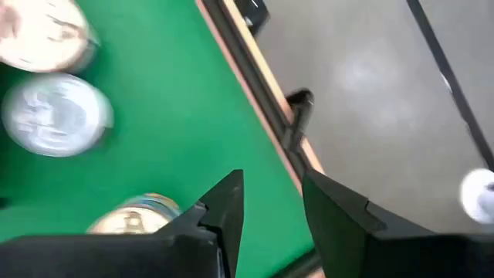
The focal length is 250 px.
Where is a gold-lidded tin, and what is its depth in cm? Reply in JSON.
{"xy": [49, 41], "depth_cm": 24.7}
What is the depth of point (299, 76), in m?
1.208
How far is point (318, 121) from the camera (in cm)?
123.1
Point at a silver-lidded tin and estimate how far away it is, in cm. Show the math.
Pixel: (57, 116)
Edges: (57, 73), (57, 156)
Apparent size = 156 − 73 = 83 px
Actual size ≈ 8.5 cm
Distance from the camera = focal length × actual size / apparent size = 250 × 8.5 / 83 = 25.6 cm
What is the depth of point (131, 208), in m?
0.232
